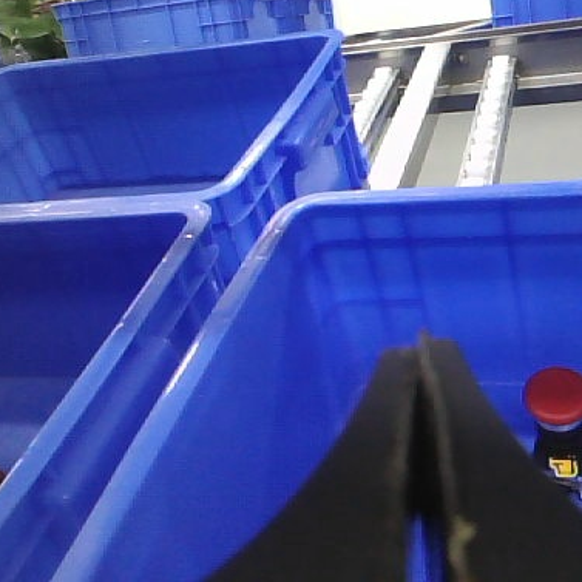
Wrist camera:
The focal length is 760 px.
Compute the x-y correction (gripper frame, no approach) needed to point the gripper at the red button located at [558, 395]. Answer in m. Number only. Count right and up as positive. (0.081, -0.185)
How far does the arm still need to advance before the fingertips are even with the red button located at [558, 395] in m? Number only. 0.263
